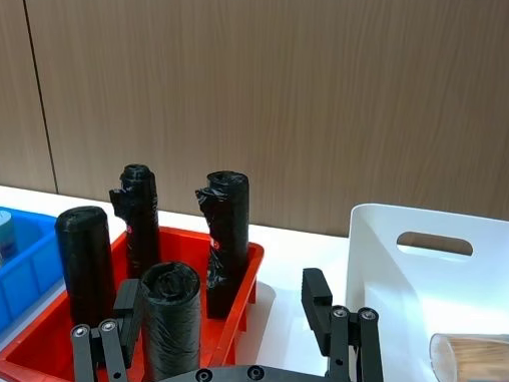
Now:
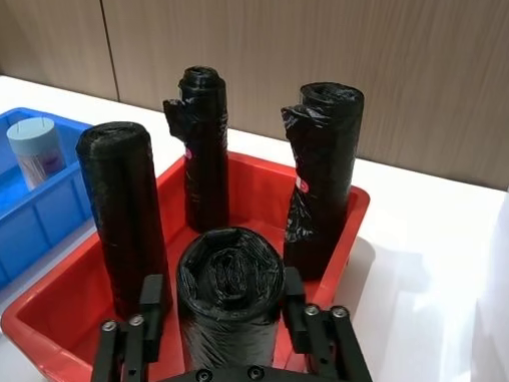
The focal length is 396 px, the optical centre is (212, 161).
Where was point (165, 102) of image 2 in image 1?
[111, 191]
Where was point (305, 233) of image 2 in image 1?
[220, 279]
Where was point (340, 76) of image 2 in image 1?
[239, 164]
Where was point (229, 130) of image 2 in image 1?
[159, 210]
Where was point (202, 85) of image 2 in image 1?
[138, 177]
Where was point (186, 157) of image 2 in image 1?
[127, 232]
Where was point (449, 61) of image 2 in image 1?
[310, 150]
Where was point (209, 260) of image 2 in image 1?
[157, 279]
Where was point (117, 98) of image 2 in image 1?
[56, 191]
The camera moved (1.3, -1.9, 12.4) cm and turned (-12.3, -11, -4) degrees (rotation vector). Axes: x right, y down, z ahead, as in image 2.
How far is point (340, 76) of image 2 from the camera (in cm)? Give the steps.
Match in image 1: (239, 164)
Lens distortion: small
Without the rotation = (239, 164) rotated by (12.3, 11, 4) degrees = (322, 81)
Shift in x = 322 - 340 = -18 px
Pixels from centre = 322 - 212 = 110 px
Depth = (focal length × move right - pixels from centre × move ahead) / shift = (396 × 1.3 - 110 × 12.4) / (-18) = (514.8 - 1364) / (-18) = -849.2 / (-18) = 47.2 cm
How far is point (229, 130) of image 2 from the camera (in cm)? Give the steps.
Match in image 1: (159, 210)
Lens distortion: small
Without the rotation = (159, 210) rotated by (12.3, 11, 4) degrees = (235, 123)
Shift in y = 123 - 130 = -7 px, too small to triangulate
Depth ≈ 58.0 cm
